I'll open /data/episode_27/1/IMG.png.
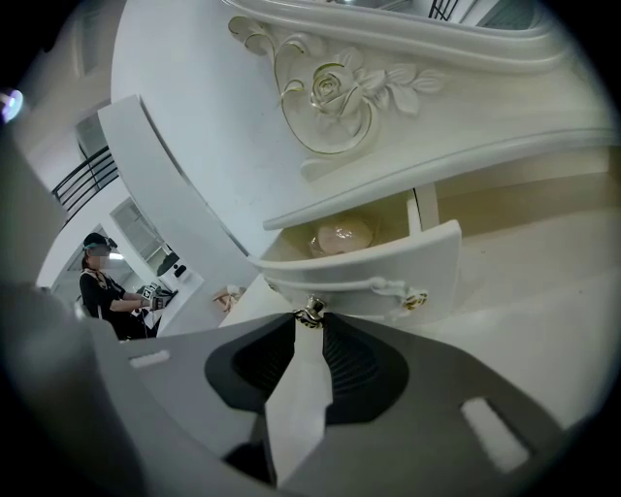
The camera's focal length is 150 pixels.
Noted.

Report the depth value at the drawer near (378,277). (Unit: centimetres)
Roughly 8.6 centimeters.
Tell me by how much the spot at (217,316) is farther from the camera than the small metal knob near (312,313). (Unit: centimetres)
Roughly 52.2 centimeters.
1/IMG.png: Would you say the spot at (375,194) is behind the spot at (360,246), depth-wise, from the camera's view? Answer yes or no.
No.
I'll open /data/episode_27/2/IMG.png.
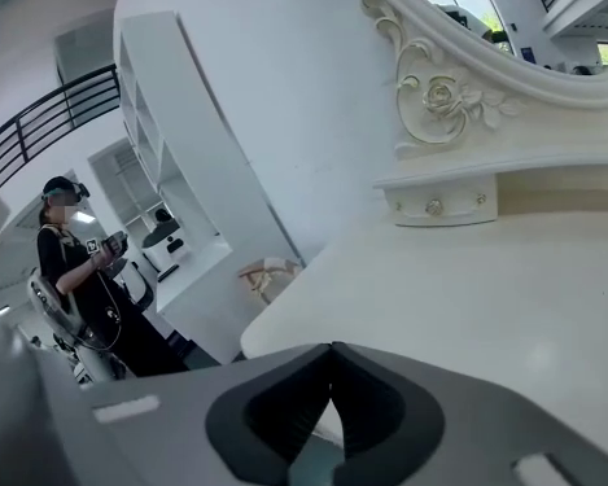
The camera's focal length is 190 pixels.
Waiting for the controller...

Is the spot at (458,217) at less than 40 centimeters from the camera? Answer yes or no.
Yes.
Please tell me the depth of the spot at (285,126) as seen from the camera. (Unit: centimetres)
Roughly 59.1 centimeters.
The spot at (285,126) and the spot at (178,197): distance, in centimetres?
Roughly 105.3 centimeters.
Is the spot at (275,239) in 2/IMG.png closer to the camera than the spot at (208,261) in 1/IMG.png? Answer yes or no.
No.
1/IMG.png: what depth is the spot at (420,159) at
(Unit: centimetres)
Roughly 7.2 centimeters.
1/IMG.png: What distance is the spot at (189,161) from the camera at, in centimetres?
Roughly 48.7 centimeters.
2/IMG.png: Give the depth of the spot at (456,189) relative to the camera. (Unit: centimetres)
Roughly 22.1 centimeters.
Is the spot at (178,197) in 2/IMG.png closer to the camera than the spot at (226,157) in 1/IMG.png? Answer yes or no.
No.
